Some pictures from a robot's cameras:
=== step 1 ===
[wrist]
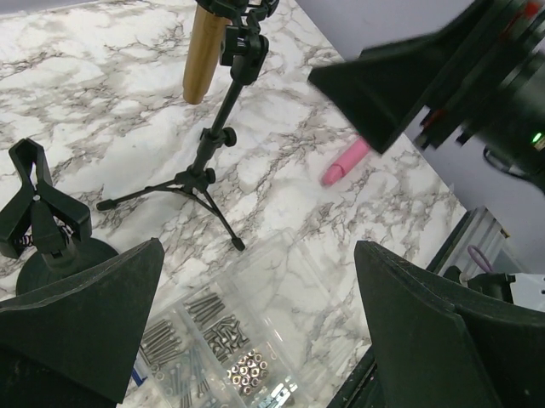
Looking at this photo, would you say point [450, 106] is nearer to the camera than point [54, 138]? Yes
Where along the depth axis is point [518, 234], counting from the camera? 74.1 centimeters
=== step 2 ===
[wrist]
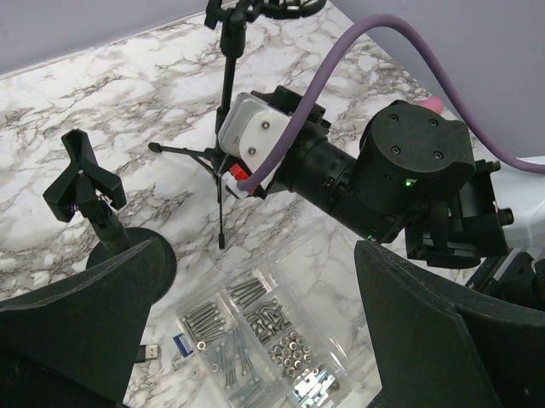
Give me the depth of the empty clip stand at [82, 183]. 24.2 centimeters
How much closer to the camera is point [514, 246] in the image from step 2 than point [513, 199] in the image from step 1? 45.4 centimeters
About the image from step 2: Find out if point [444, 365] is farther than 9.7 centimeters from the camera No
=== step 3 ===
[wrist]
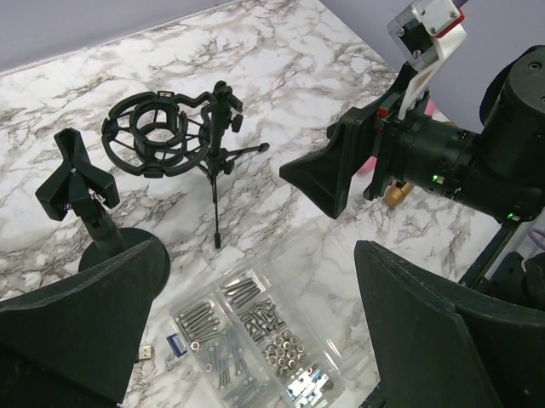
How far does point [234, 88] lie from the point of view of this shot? 61.1 centimeters
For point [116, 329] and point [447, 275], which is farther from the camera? Point [447, 275]
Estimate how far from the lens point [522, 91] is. 18.1 centimeters
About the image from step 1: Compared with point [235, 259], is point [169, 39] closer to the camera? No
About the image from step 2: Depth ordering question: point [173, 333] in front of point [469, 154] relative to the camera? No
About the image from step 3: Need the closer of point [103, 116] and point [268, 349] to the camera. Point [268, 349]
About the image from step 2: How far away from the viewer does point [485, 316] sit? 6.6 centimeters
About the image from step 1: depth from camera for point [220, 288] 45.0 centimeters
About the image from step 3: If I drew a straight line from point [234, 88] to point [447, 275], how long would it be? 49.1 centimeters
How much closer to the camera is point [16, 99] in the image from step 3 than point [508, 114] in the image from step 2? 16.1 centimeters
